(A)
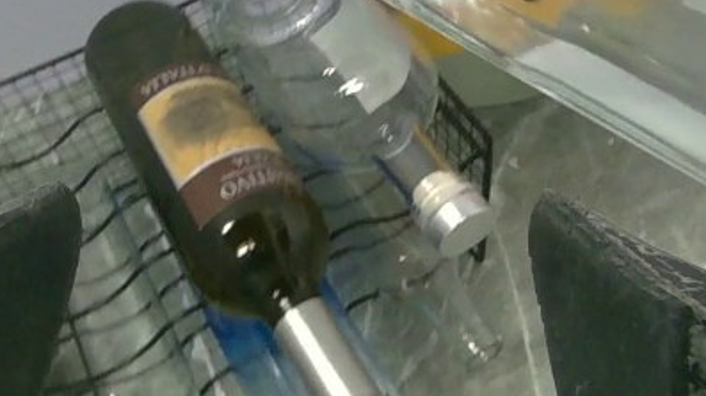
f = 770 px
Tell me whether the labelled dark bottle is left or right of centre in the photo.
left

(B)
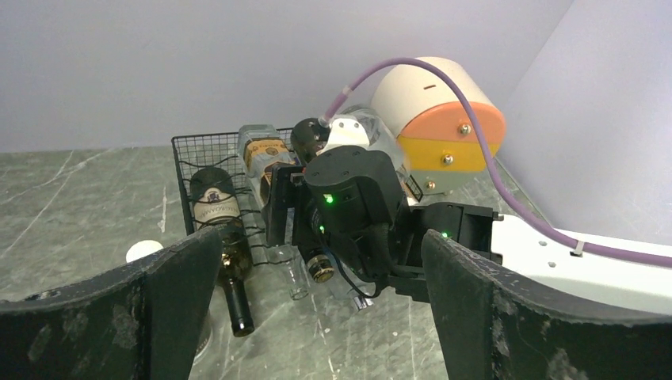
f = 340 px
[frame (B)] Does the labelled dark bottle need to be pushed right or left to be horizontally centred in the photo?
right

